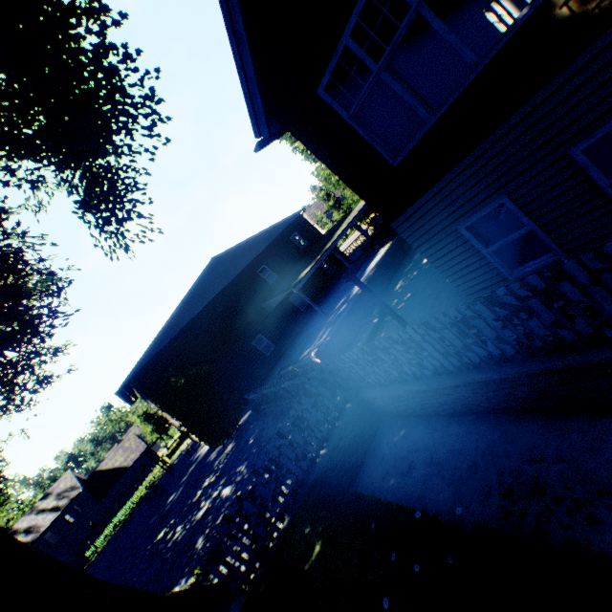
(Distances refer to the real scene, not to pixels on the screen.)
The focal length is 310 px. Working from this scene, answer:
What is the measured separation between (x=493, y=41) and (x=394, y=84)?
1438cm

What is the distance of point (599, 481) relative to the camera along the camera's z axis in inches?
145

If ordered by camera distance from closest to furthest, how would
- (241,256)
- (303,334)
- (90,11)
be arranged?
1. (90,11)
2. (303,334)
3. (241,256)

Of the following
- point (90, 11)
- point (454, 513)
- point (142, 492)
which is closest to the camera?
point (454, 513)

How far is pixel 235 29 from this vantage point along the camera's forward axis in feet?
17.6

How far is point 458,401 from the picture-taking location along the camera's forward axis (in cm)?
591

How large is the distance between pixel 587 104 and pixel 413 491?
6699 mm

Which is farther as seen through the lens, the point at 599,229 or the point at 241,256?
the point at 241,256

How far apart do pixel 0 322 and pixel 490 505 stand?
13.3m

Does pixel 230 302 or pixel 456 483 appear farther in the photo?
pixel 230 302

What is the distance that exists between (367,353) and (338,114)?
4.86 metres

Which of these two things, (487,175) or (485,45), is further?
(485,45)

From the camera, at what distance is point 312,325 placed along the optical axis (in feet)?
75.6

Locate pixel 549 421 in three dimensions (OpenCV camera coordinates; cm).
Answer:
(373, 177, 469)

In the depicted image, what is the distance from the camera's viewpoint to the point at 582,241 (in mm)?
5211

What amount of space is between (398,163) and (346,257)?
24313 millimetres

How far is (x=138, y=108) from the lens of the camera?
479 inches

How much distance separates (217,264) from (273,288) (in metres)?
4.83

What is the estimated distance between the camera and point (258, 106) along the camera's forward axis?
6.15 m

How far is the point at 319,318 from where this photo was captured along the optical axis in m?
22.4

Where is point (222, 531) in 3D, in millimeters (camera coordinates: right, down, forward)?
(-1683, 4531, 6156)

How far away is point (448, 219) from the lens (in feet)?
20.4

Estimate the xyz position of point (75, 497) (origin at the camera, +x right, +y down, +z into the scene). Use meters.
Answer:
(-37.57, 31.19, 49.78)
